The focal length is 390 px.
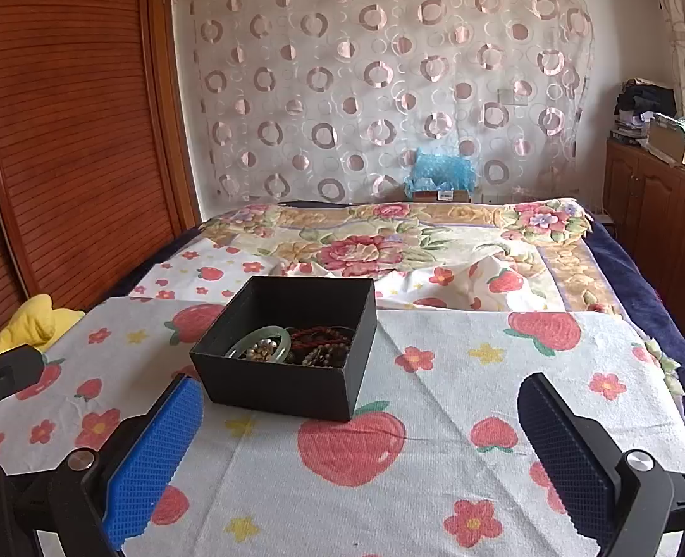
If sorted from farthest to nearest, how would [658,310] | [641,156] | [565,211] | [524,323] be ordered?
1. [641,156]
2. [565,211]
3. [658,310]
4. [524,323]

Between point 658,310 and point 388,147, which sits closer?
point 658,310

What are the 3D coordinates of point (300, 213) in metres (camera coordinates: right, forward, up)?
(-0.168, 1.519, 0.254)

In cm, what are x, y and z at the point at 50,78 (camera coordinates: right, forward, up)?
(-80.2, 72.8, 52.9)

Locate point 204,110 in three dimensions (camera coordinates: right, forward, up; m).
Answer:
(-0.847, 2.110, 1.011)

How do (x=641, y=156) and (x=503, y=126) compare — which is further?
(x=503, y=126)

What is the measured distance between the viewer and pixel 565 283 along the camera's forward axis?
0.911 m

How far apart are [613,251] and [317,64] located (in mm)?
1705

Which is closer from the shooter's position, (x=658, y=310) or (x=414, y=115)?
(x=658, y=310)

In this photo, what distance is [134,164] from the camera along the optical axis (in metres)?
1.150

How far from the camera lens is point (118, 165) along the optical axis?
1.074 metres

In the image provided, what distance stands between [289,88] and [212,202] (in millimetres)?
883

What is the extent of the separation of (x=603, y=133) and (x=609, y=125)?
69 mm

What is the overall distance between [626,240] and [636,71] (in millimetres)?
981

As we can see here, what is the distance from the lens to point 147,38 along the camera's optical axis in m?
1.080

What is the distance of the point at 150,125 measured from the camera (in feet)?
3.947

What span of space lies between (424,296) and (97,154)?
1039mm

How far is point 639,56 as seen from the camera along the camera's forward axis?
142.5 centimetres

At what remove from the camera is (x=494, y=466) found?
0.230 metres

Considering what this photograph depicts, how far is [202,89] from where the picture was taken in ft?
6.716

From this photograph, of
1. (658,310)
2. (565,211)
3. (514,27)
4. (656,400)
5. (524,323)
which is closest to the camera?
(656,400)

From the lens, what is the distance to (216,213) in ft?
7.945

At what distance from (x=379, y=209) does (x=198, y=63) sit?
1.518 m
